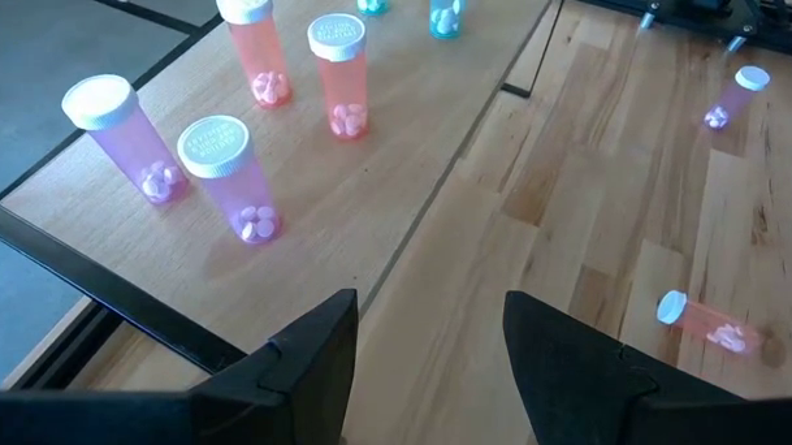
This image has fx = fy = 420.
What's the approach distance from the fingertips to the cap seen at (336,30), in cm? Use a full sentence. -> Projected onto the approach axis, the distance from the fingertips to the cap seen at (336,30) comes to 11.7 cm.
How far is the cap seen at (336,30) laterally from where the fingertips are, in cm? Use a full sentence. -> To line the gripper up with the cap seen at (336,30), it needs to move 4.0 cm left.
